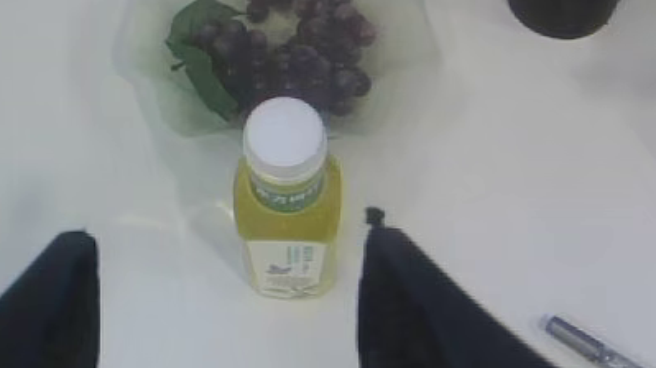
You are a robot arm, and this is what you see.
Relative to the TCP, is the upright bottle located at (286, 219) off to the right? Reply YES or NO.
=> YES
Find the distance between the upright bottle located at (286, 219) and the camera. (in metres)
=> 0.433m, roughly.
